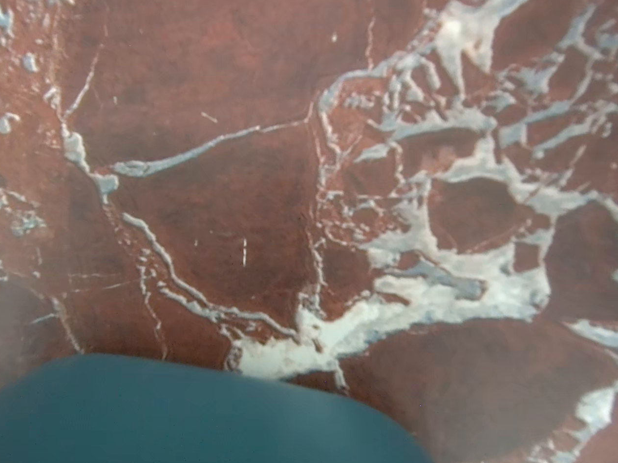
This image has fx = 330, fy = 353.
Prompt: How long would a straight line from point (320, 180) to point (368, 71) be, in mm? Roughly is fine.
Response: 30mm

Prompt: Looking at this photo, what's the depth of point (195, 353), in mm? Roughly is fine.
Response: 101mm

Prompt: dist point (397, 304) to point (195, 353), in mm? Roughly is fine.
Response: 65mm

